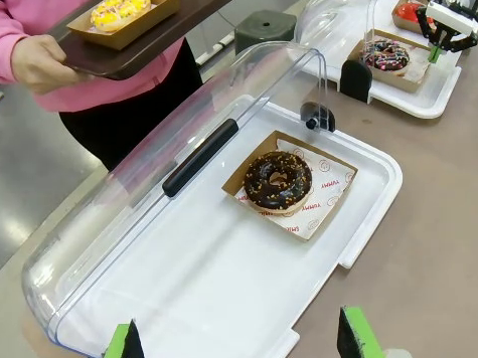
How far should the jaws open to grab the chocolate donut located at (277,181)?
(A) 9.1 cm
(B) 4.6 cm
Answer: (A) 9.1 cm
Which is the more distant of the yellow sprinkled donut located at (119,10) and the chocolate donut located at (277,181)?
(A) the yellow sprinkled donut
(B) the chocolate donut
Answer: (B) the chocolate donut
